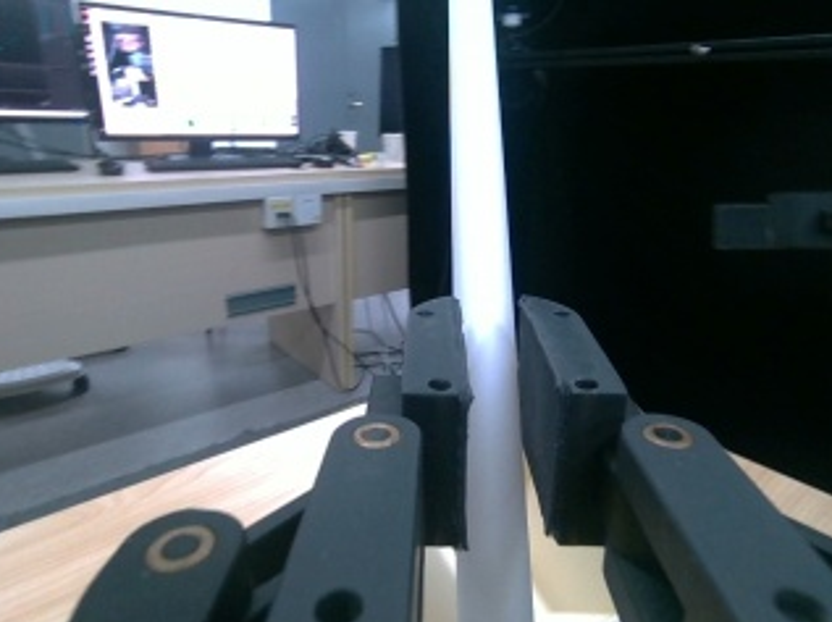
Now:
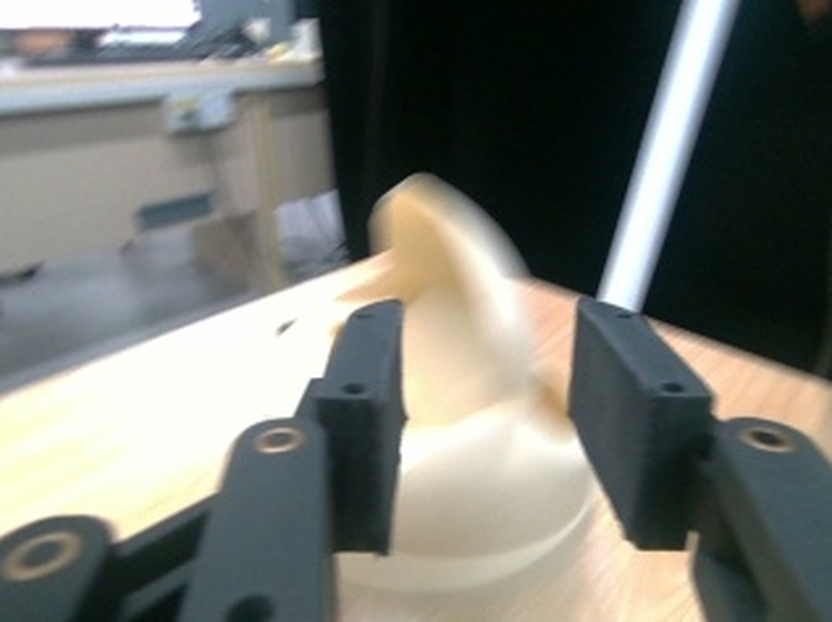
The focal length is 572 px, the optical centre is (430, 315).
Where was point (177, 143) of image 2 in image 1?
[269, 239]
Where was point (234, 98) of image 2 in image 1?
[326, 200]
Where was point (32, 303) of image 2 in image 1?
[119, 377]
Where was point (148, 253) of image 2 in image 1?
[226, 337]
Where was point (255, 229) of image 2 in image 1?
[332, 320]
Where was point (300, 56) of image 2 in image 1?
[385, 164]
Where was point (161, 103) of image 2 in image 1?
[261, 203]
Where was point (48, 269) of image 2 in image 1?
[136, 346]
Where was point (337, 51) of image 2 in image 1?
[417, 160]
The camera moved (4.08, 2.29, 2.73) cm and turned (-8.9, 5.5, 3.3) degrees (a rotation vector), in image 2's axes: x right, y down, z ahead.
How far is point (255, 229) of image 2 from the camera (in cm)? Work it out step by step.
Match in image 1: (332, 320)
Lens distortion: small
Without the rotation = (332, 320) rotated by (8.9, -5.5, -3.3) degrees = (271, 237)
Shift in x = 271 - 255 = 16 px
Pixels from centre = 271 - 430 = -159 px
Depth = (focal length × move right - pixels from centre × move ahead) / shift = (572 × 4.08 - (-159) × 2.73) / 16 = (2333.76 - (-434.07)) / 16 = 2767.83 / 16 = 173.0 cm
